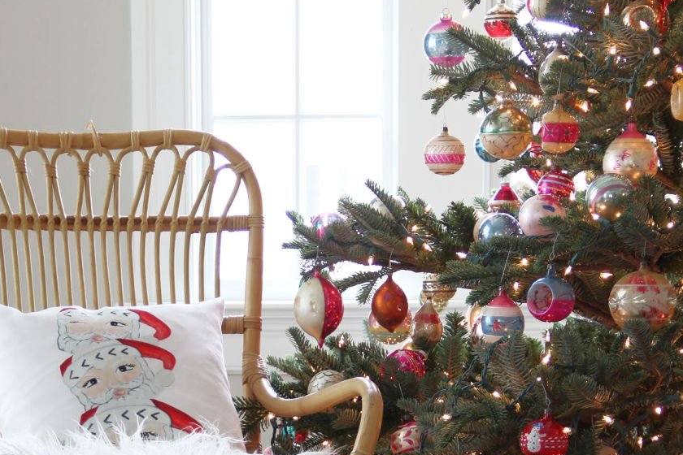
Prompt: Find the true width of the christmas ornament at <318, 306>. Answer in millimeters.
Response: approximately 70 mm

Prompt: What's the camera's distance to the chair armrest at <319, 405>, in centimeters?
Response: approximately 238.0 cm

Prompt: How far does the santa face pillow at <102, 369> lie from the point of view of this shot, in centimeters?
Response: approximately 237.8 cm

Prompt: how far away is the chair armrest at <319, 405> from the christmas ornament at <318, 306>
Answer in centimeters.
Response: approximately 16.1 cm

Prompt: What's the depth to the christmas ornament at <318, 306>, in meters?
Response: approximately 2.458 m

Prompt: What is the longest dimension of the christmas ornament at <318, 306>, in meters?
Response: approximately 0.108 m

